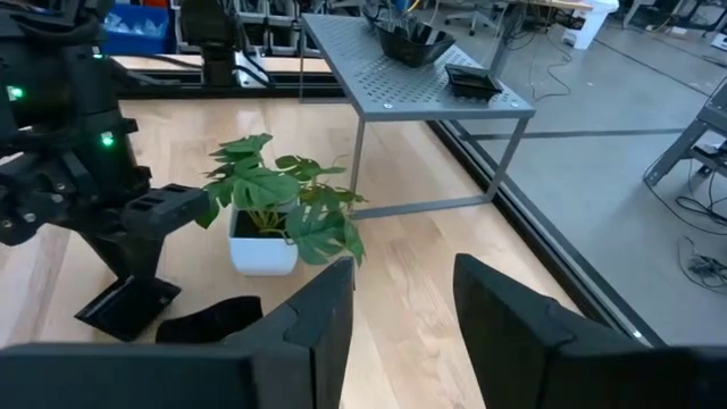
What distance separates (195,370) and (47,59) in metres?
0.28

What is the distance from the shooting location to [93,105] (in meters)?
0.26

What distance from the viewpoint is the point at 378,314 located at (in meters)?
0.38

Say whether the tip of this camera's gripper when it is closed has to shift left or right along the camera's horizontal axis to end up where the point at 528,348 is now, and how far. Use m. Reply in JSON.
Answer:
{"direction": "right", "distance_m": 0.019}

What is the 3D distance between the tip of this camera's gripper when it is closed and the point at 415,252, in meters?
0.35

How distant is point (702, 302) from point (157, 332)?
2201 millimetres

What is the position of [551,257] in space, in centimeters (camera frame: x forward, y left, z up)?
(46.6, -23.8, -6.5)

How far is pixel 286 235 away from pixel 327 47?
0.933ft

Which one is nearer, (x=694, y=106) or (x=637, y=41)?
(x=694, y=106)

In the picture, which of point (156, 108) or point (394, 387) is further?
point (156, 108)

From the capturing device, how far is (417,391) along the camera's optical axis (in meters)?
0.33

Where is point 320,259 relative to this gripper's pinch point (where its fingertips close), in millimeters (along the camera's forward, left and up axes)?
(208, 48, -27)

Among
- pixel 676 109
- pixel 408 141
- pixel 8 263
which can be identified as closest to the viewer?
pixel 8 263

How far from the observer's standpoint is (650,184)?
2.37 m

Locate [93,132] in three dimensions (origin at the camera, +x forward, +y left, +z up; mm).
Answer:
(261, 194, 53)

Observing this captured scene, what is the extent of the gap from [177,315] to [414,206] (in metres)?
0.32

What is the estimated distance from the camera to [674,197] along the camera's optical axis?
229.9 centimetres

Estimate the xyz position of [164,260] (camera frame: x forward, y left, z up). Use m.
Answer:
(0.386, 0.212, -0.057)

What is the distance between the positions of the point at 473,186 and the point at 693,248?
210.7 cm

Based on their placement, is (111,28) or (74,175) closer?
(74,175)

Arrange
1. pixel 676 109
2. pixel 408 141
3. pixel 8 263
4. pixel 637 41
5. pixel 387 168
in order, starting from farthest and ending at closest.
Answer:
pixel 637 41
pixel 676 109
pixel 408 141
pixel 387 168
pixel 8 263

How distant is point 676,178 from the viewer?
2.47m

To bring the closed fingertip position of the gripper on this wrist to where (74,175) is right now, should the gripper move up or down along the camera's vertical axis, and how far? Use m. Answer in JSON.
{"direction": "up", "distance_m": 0.041}

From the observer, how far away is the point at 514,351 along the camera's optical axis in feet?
0.23

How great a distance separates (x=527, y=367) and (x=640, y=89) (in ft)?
15.52

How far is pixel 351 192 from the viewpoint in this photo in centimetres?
43.6

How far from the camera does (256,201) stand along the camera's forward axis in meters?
0.30
